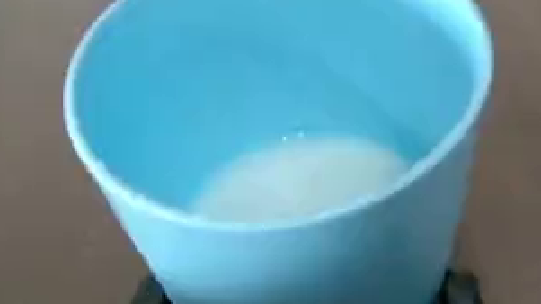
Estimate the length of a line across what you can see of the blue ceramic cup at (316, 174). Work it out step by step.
Physical span ≈ 6.7 cm
Edge pixels: (66, 120), (463, 207)
Span in pixels = √((463 − 66)² + (207 − 120)²) = 406 px
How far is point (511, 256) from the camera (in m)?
0.182
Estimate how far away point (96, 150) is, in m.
0.117
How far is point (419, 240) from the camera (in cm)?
11.1
